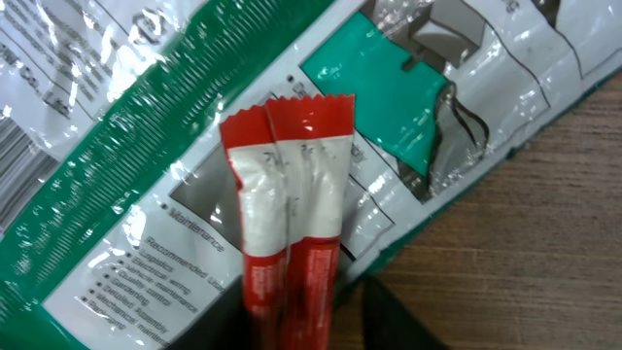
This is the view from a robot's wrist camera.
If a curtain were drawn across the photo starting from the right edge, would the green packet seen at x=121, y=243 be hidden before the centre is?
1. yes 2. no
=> 2.
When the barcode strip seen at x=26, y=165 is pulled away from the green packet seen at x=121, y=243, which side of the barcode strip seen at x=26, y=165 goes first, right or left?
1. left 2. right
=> 1.
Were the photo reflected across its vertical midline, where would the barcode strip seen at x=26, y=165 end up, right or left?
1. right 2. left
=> 1.
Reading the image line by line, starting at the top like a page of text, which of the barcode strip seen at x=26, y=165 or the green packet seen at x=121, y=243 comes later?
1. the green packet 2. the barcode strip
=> 1.
